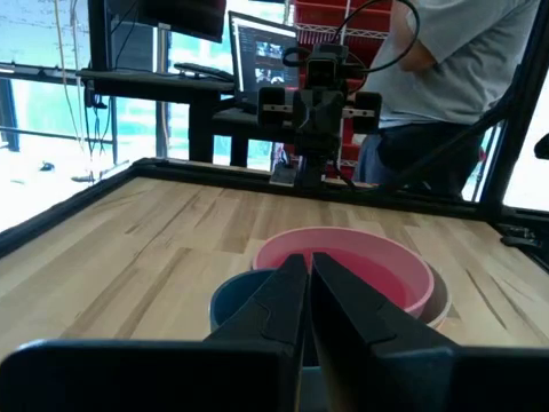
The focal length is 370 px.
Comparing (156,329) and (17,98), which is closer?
(156,329)

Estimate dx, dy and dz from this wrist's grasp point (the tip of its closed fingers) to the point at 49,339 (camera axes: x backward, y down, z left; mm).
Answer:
(-212, 98, 208)

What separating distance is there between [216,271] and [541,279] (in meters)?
0.465

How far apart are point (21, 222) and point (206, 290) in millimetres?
277

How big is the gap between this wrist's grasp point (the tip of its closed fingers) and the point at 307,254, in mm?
266

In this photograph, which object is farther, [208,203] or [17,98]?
[17,98]

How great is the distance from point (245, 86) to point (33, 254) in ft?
2.928

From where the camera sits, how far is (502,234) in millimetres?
707

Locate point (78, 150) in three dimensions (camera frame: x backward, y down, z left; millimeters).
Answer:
(-3549, -536, 1899)

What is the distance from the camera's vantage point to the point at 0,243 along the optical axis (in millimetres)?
436

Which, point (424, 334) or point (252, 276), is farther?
point (252, 276)

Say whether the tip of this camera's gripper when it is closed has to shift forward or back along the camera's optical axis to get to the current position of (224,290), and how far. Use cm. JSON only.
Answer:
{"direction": "forward", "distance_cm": 8.3}

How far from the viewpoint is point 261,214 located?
654 millimetres

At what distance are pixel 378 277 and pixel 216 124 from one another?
2.744 feet

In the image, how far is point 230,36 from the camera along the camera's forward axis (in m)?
1.178

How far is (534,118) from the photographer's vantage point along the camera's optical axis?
0.738 m

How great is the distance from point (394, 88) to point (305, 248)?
63.1 centimetres

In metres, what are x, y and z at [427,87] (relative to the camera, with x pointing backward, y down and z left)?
(-0.833, -0.265, -0.342)

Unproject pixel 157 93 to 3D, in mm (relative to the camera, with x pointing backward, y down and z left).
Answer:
(-1089, -332, 346)

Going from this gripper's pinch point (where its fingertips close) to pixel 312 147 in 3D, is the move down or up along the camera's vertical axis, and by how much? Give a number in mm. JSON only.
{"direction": "up", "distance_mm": 132}

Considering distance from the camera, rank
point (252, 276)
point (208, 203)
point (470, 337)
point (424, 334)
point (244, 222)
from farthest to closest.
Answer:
point (208, 203), point (244, 222), point (470, 337), point (252, 276), point (424, 334)

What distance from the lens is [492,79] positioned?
2.650 ft

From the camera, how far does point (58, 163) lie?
3.597 metres

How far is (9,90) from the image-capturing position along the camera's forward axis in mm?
3428

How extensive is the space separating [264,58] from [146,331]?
1094mm

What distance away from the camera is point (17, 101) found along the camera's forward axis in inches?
135.93

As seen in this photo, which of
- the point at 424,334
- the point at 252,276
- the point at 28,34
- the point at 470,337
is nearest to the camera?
the point at 424,334
